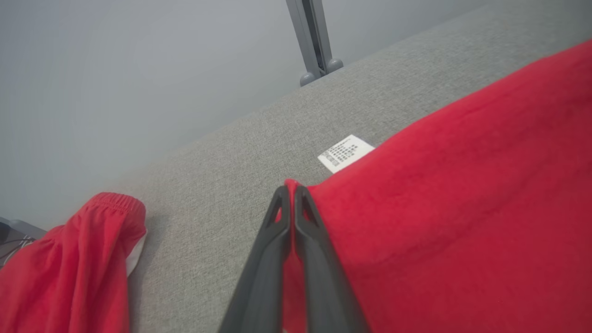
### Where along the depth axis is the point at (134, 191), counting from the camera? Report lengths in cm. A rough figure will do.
26

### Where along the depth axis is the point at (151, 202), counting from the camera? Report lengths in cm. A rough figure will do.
23

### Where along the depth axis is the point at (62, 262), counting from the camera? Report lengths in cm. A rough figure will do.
14

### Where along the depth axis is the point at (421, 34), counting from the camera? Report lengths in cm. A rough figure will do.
28

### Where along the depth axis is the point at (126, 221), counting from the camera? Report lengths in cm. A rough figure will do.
17

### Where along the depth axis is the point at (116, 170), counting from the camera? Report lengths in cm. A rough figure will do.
59

